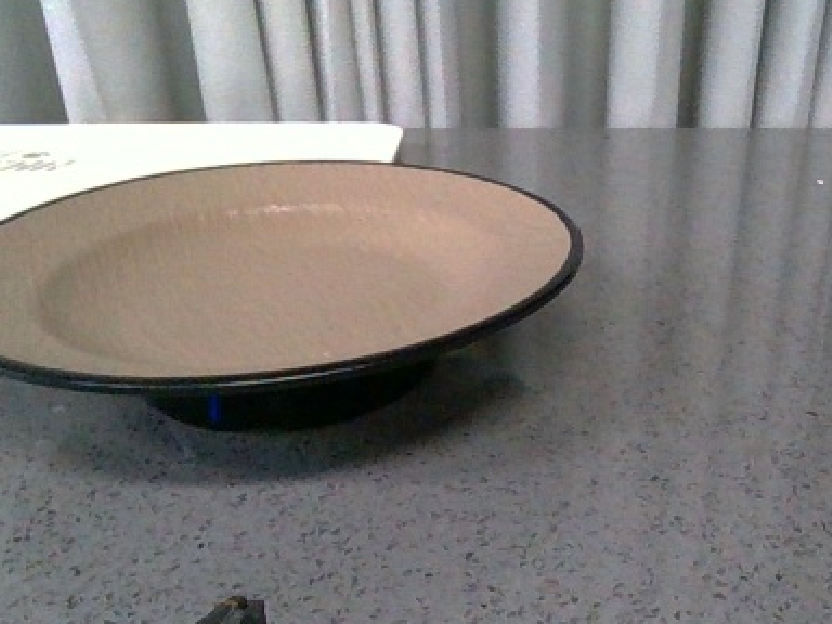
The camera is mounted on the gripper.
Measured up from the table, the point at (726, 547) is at 0 millimetres.
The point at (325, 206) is 37 millimetres above the table.
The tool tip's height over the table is 78 millimetres.
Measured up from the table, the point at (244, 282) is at 19 millimetres.
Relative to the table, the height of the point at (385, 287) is 18 millimetres.
